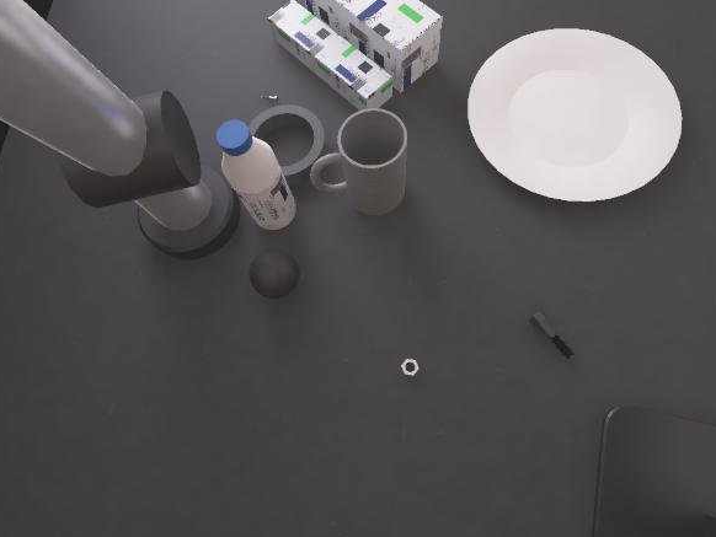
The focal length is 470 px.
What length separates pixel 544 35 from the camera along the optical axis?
607 millimetres

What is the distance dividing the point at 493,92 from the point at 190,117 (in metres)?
0.395

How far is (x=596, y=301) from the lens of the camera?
513 mm

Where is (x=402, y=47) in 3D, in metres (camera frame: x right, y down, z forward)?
(0.052, -0.255, 0.548)

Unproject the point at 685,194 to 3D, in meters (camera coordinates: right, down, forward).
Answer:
(0.371, -0.083, 0.544)

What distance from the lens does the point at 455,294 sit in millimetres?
526

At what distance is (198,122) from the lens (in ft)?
2.051

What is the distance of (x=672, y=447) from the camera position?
454mm

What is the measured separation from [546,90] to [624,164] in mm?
133

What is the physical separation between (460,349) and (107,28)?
67.5cm

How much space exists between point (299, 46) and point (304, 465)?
50.6 cm

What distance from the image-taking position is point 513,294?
0.522 meters

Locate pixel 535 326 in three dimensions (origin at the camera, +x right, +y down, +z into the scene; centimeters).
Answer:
(18.6, 6.1, 49.9)

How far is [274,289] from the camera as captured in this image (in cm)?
49.8

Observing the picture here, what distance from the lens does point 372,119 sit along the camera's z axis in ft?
1.628

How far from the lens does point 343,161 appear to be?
0.480 m
